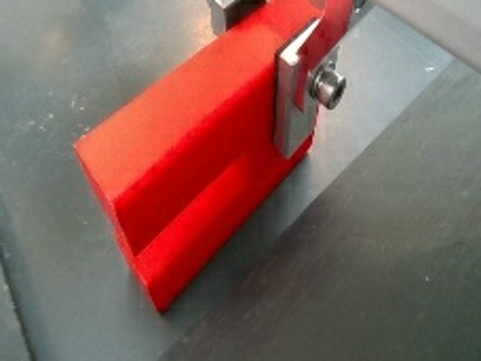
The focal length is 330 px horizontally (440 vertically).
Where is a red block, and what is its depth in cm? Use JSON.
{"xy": [182, 165], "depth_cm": 11.1}
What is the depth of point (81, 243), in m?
0.153
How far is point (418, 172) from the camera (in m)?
0.122
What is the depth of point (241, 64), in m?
0.126
